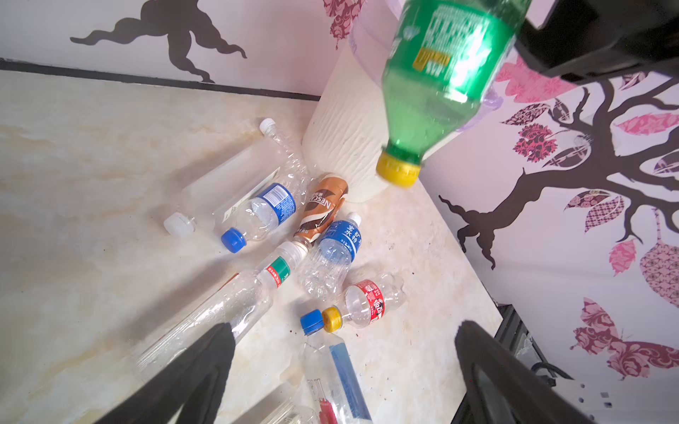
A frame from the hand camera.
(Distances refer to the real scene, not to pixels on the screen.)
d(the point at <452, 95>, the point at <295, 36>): 20.6 inches
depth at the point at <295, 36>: 20.7 inches
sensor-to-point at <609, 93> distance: 18.9 inches
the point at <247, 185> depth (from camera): 14.1 inches
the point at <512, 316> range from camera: 25.8 inches
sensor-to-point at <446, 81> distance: 4.7 inches
